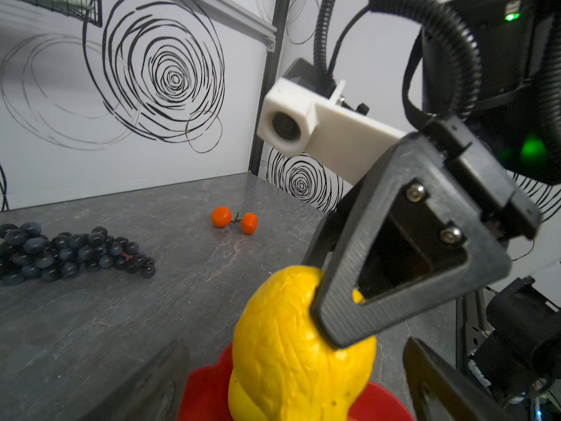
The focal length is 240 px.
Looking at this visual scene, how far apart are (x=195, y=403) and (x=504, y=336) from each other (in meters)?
0.38

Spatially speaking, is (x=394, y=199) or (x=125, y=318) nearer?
(x=394, y=199)

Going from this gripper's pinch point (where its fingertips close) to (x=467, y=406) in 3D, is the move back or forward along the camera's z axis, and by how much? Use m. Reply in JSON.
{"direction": "back", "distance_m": 0.037}

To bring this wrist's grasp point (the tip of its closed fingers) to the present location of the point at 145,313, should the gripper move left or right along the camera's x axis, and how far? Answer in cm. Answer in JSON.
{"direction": "left", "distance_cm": 18.2}

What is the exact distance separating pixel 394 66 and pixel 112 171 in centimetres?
73.0

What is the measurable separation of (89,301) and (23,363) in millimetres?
78

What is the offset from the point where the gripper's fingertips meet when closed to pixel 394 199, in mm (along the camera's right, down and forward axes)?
(45, -57, 9)

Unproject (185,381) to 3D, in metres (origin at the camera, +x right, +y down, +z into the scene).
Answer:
(-0.037, 0.062, 0.094)

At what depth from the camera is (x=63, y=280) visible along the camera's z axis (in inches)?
13.35

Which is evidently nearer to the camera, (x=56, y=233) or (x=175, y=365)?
(x=175, y=365)

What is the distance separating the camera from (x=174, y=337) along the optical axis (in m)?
0.30

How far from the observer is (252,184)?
2.584ft

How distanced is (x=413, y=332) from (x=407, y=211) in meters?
0.39

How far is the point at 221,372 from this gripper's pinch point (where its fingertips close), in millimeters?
181

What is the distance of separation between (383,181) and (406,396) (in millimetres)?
331

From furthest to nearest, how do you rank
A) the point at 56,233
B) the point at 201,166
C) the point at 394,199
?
the point at 201,166
the point at 56,233
the point at 394,199

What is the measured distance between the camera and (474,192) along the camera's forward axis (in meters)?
0.10

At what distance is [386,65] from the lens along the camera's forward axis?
1.971ft

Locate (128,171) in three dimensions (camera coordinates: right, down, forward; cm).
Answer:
(-36.4, -8.7, 60.0)

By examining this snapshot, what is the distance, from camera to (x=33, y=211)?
44.9 centimetres

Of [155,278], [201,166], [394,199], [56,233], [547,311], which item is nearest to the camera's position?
[394,199]

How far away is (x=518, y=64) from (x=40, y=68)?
64.4cm

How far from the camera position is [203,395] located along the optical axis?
22.1 centimetres

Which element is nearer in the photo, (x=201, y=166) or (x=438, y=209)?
(x=438, y=209)

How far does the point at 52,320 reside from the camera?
29.2 cm

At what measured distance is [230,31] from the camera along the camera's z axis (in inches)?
25.89

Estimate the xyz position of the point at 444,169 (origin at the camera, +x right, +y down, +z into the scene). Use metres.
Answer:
(0.071, -0.017, 0.097)
